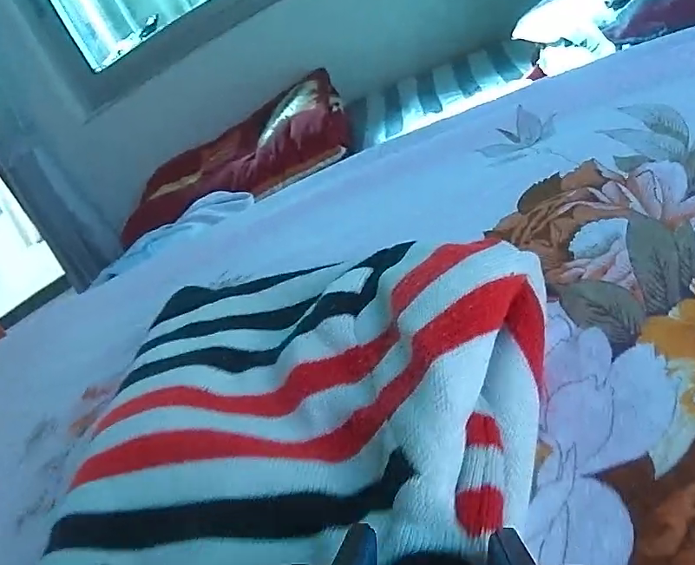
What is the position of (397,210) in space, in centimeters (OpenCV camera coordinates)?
(3.3, -4.9, 43.4)

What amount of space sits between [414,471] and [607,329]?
0.122m

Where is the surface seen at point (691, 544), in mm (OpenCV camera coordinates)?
(104, 77, 164)

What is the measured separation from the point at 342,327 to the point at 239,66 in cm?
172.0

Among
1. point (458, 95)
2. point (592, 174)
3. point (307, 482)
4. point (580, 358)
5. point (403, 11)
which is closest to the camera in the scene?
point (307, 482)

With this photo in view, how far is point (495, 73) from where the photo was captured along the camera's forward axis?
146.5 cm

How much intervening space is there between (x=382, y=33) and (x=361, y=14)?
0.271 ft

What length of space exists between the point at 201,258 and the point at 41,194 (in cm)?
164.7

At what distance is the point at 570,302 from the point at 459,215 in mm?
122

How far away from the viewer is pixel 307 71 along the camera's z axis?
182.1 cm

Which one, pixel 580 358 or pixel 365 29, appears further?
pixel 365 29

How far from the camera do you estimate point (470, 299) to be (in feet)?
0.781

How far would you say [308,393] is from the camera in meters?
0.256

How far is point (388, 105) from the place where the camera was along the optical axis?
1.635 meters

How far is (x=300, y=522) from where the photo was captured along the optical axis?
202mm

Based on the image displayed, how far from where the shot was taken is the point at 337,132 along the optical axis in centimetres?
148.1

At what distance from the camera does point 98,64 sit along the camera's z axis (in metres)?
1.951

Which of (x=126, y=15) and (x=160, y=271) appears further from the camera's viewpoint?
(x=126, y=15)

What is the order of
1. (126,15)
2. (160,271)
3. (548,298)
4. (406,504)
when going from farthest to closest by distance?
(126,15), (160,271), (548,298), (406,504)

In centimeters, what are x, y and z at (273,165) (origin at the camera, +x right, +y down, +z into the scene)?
(-16.9, -26.8, 144.8)

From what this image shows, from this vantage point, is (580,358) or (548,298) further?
(548,298)

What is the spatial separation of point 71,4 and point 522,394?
216.9cm

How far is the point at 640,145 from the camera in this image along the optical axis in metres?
0.353
